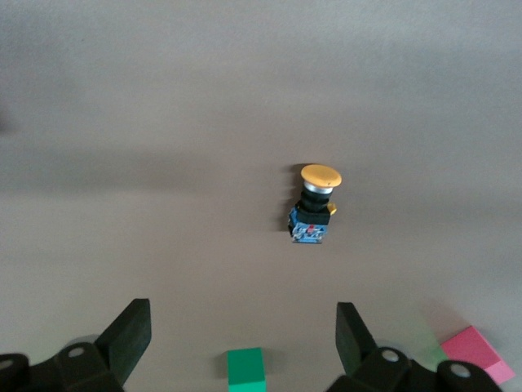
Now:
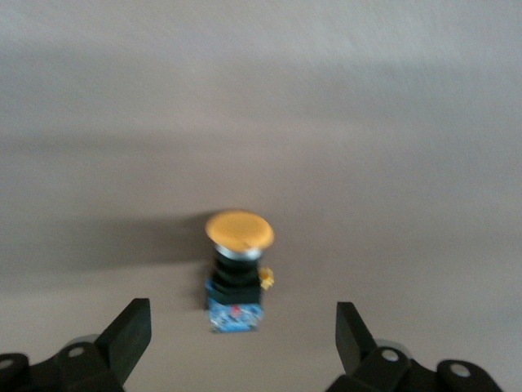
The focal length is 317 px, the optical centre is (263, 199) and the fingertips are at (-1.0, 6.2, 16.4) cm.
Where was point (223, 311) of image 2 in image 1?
[302, 228]
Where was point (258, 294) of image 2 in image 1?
[328, 218]
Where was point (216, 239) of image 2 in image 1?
[306, 178]
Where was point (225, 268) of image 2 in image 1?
[308, 197]
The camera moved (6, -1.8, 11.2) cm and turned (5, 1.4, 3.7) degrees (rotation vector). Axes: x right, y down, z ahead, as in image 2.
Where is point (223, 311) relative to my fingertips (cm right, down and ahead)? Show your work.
Match in image 1: (302, 228)
Lens distortion: small
With the camera's turn undone = (302, 228) rotated by (-5, -1.4, -3.7) degrees = (297, 254)
Parallax in x = 297 - 223 = 74 px
Pixels from centre = 297 - 263 = 34 px
Depth = (focal length · move right - pixels from centre · move ahead) / parallax = (317 · 6 - 34 · 11.2) / 74 = (1902 - 380.8) / 74 = 1521.2 / 74 = 20.6 cm
Right of the camera = (x - centre x) · depth / focal length = (223 - 263) · 20.6 / 317 = -2.6 cm
Down from the camera = (y - centre y) · depth / focal length = (311 - 199) · 20.6 / 317 = 7.3 cm
From the fingertips = (right, down, depth) - fingertips = (-2.6, 7.3, 20.6) - (-1.0, 6.2, 16.4) = (-1.6, 1.1, 4.2) cm
Between the fingers? no
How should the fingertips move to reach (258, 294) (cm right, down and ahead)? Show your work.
Match in image 1: (328, 218)
Lens distortion: small
With the camera's turn undone = (328, 218) rotated by (-5, -1.4, -3.7) degrees = (322, 242)
Parallax in x = 322 - 258 = 64 px
Pixels from centre = 322 - 263 = 59 px
Depth = (focal length · move right - pixels from centre · move ahead) / parallax = (317 · 6 - 59 · 11.2) / 64 = (1902 - 660.8) / 64 = 1241.2 / 64 = 19.4 cm
Right of the camera = (x - centre x) · depth / focal length = (258 - 263) · 19.4 / 317 = -0.3 cm
Down from the camera = (y - centre y) · depth / focal length = (294 - 199) · 19.4 / 317 = 5.8 cm
From the fingertips = (right, down, depth) - fingertips = (-0.3, 5.8, 19.4) - (-1.0, 6.2, 16.4) = (0.7, -0.4, 3.0) cm
Between the fingers? no
